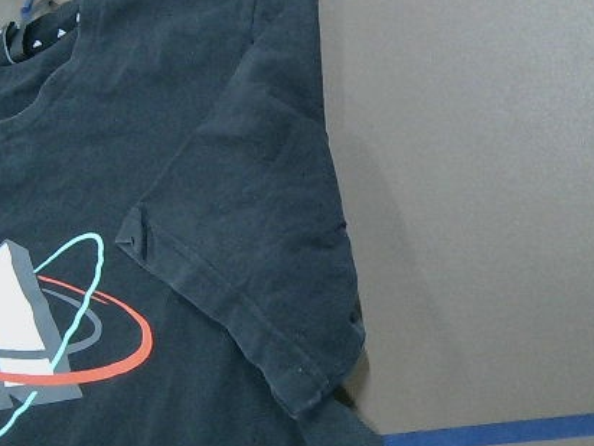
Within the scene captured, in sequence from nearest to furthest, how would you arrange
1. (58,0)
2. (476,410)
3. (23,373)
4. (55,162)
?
(476,410)
(23,373)
(55,162)
(58,0)

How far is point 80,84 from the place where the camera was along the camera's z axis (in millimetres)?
473

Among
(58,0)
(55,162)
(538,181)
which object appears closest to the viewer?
(538,181)

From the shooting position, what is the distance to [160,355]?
0.390 metres

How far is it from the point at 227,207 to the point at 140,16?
0.168 m

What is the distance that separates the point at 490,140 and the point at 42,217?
0.967 ft

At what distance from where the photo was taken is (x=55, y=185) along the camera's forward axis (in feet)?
1.500

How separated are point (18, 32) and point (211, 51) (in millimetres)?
165

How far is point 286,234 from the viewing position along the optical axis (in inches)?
14.34

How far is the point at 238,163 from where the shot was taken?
0.404 m

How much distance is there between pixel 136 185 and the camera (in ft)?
1.421

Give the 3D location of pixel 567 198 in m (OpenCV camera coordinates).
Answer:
(0.138, -0.013, 0.337)

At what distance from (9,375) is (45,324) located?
0.131ft

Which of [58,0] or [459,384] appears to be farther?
[58,0]

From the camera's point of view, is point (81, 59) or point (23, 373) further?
point (81, 59)

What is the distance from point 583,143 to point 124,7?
32.0cm

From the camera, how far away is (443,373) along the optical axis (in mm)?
334

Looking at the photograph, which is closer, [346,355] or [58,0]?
[346,355]

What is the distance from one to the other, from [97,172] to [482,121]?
0.820ft

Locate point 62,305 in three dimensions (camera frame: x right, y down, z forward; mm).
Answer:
(-149, 52, 428)

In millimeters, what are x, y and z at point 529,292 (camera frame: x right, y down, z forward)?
(117, 35, 330)

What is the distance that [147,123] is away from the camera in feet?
1.457

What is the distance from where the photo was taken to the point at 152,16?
46.8 cm
